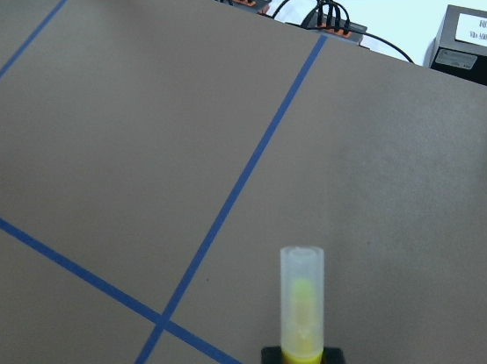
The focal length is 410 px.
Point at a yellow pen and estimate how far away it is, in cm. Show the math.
Pixel: (301, 262)
Edge pixels: (281, 305), (323, 305)
Span in pixels = 323 − 281 = 42 px
Real span ≈ 1.6 cm
Depth = focal length × real span ÷ span in pixels = 410 × 1.6 ÷ 42 = 15.6 cm
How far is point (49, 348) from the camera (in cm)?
43.1
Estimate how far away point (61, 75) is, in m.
0.602
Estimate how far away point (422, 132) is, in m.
0.488
